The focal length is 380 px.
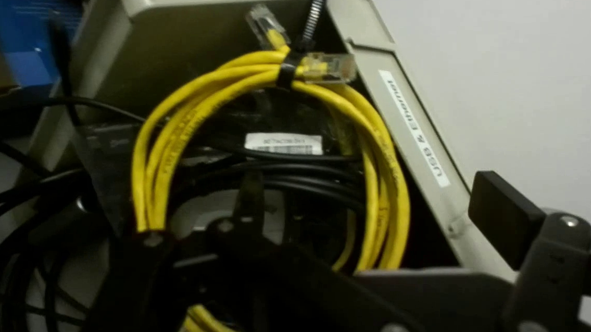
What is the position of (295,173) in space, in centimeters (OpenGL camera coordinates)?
(0.0, -0.3, -18.5)

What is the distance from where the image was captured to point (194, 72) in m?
0.234

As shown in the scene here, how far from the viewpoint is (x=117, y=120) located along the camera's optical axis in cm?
23.6

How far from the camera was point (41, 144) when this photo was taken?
0.259 meters

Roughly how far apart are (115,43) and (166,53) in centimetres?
2.7

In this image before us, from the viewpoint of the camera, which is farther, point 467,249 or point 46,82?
point 46,82

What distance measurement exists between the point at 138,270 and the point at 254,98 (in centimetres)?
12.4

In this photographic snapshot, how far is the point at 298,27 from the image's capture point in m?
0.233

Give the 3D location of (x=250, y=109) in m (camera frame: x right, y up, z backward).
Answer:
(-0.024, 0.030, -0.203)

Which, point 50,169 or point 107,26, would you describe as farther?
point 50,169

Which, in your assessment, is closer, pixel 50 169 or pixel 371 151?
pixel 371 151

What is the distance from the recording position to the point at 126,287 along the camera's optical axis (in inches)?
3.51

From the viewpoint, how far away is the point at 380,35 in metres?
0.239

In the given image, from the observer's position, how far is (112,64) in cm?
19.5

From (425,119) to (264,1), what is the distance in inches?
4.51

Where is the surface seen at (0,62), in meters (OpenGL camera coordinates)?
(-0.214, 0.076, -0.285)

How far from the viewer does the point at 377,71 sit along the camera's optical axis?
8.49 inches

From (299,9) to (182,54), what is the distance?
0.233 ft

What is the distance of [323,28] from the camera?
9.20 inches

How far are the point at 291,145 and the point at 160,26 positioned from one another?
84mm
